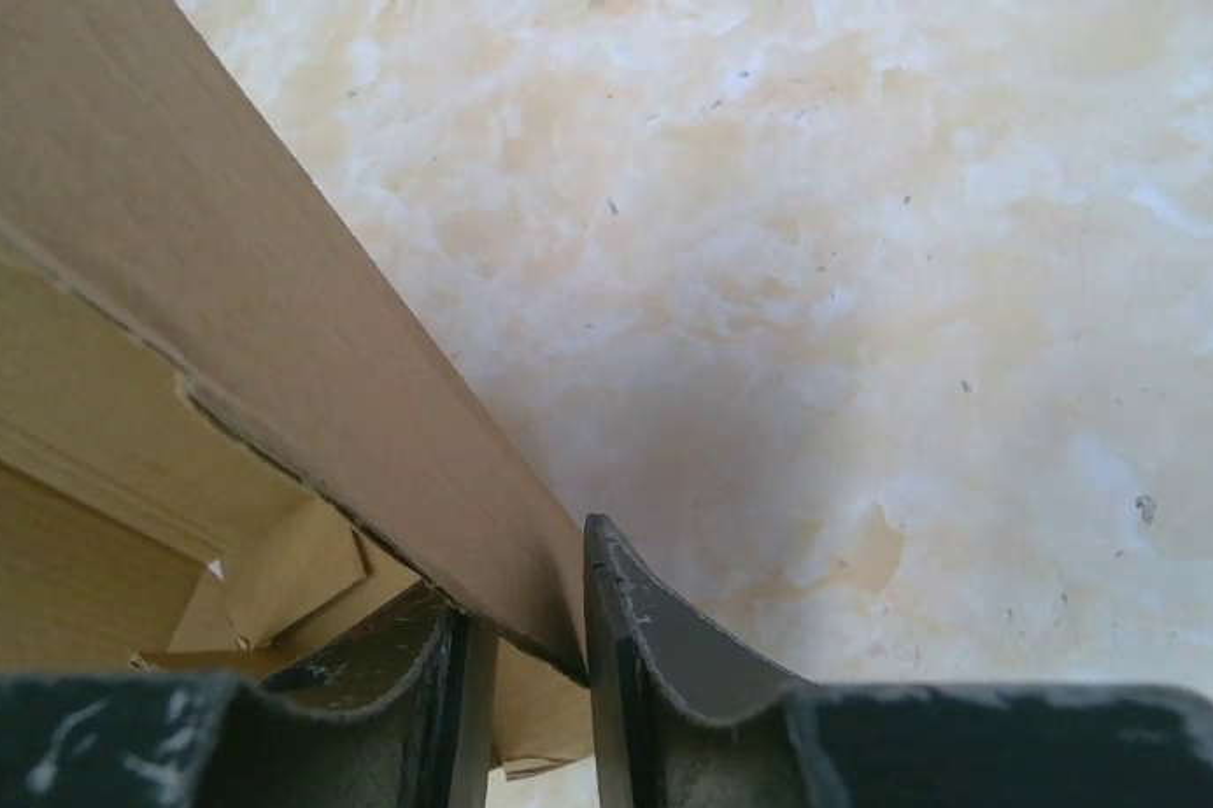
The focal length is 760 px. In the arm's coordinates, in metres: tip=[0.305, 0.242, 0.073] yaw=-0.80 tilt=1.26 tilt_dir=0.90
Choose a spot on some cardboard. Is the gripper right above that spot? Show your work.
Cardboard: pixel (53, 121)
Going straight down, the gripper lands at: (542, 530)
Error right in the picture ≈ 0.002 m
Error up in the picture ≈ 0.011 m
Picture right, in the arm's axes = (cos(yaw), sin(yaw)) = (cos(-0.80), sin(-0.80)) = (0.697, -0.717)
Picture up, in the arm's axes = (-sin(yaw), cos(yaw)) = (0.717, 0.697)
Move = error right × picture right + error up × picture up = 0.002 × (0.697, -0.717) + 0.011 × (0.717, 0.697) = (0.009, 0.006) m
Goal = tip + move = (0.305, 0.242) + (0.009, 0.006) = (0.314, 0.248) m
Distance to move = √(0.009² + 0.006²) = 0.011 m
Lined up (within 0.02 m)? 0.011 < 0.02, so yes
